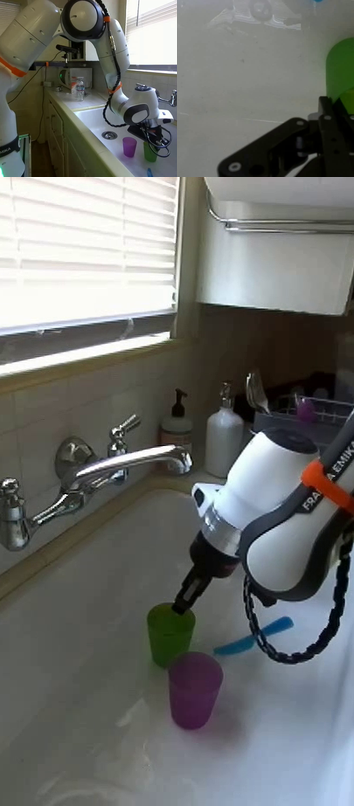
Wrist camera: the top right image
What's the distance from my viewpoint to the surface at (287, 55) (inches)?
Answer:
8.7
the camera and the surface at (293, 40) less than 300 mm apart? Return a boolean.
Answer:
true
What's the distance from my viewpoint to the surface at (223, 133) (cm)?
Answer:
29.5
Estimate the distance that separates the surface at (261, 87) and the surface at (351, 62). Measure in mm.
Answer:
128
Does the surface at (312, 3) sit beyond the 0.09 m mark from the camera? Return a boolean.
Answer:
true
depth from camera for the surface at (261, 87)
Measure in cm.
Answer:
25.8
